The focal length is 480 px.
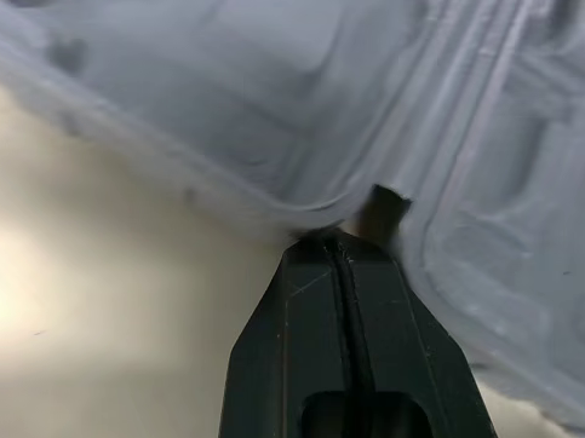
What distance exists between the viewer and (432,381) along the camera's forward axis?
0.06 meters

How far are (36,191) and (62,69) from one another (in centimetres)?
2.4

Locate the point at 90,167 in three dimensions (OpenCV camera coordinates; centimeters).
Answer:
(-4.1, -1.0, 9.3)

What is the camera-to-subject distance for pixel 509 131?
116 millimetres

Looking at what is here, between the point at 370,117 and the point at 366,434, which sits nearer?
the point at 366,434

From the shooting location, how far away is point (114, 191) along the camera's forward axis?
0.305 ft

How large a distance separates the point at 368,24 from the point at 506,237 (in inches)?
2.42

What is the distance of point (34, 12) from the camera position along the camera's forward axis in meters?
0.09

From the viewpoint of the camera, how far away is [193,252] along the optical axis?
0.09 meters

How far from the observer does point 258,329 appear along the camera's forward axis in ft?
0.22

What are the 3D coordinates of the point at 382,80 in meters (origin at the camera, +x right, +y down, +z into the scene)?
(0.021, -0.032, 0.110)

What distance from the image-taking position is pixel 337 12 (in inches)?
4.57

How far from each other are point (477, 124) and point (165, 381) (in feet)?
0.29

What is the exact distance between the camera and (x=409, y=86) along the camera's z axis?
0.359ft

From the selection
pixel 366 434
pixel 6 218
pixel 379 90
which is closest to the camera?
pixel 366 434

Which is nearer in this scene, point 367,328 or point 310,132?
point 367,328

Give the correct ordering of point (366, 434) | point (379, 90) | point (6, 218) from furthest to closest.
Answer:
1. point (379, 90)
2. point (6, 218)
3. point (366, 434)

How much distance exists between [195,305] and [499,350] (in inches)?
2.43

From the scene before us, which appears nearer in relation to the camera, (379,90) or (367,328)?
(367,328)

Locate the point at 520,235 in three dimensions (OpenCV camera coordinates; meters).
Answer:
(0.053, 0.004, 0.111)

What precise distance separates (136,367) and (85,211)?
3.2 centimetres

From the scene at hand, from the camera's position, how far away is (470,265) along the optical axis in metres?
0.10

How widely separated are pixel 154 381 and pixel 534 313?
0.08 m
